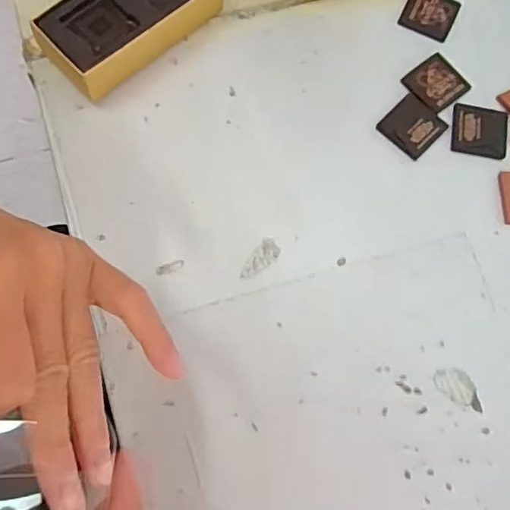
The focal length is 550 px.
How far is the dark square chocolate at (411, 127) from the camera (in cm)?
35.6
